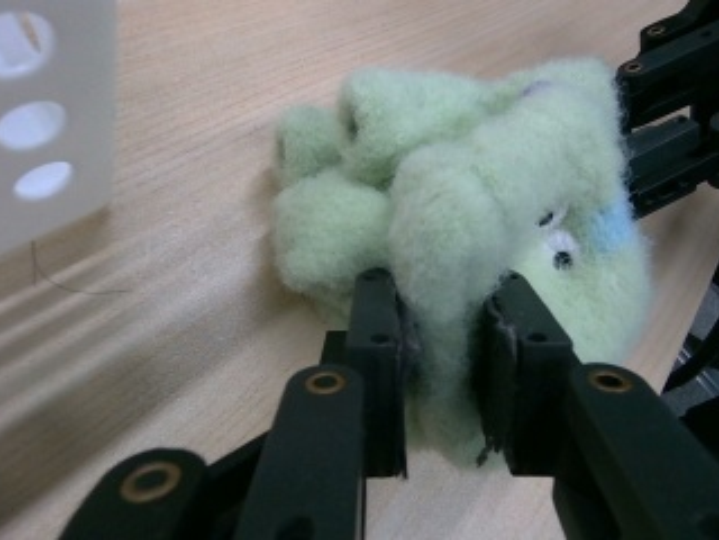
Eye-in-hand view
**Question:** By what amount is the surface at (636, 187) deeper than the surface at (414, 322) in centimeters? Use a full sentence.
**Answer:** The front-to-back separation from the surface at (414, 322) back to the surface at (636, 187) is 3.7 cm.

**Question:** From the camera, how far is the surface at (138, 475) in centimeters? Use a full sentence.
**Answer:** The image puts the surface at (138, 475) at a depth of 5.6 cm.

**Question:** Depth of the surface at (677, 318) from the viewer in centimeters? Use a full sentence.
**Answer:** Looking through the camera, the surface at (677, 318) is about 17.4 cm away.

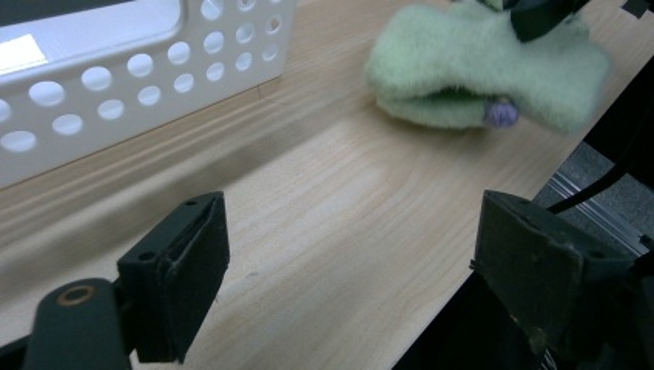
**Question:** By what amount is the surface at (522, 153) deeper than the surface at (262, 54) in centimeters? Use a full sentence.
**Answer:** The front-to-back separation from the surface at (262, 54) back to the surface at (522, 153) is 3.6 cm.

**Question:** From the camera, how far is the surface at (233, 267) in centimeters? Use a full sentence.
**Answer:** The image puts the surface at (233, 267) at a depth of 12.3 cm.

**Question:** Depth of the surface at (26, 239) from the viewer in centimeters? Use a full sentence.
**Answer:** Looking through the camera, the surface at (26, 239) is about 11.3 cm away.

